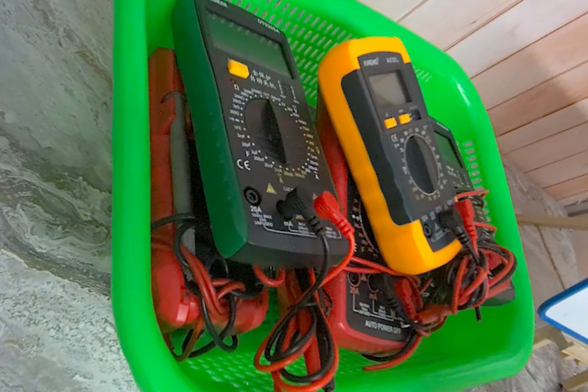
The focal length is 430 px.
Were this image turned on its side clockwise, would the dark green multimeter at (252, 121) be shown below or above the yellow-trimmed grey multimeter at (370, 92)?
above

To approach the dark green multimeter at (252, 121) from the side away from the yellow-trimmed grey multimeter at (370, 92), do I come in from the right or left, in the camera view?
left

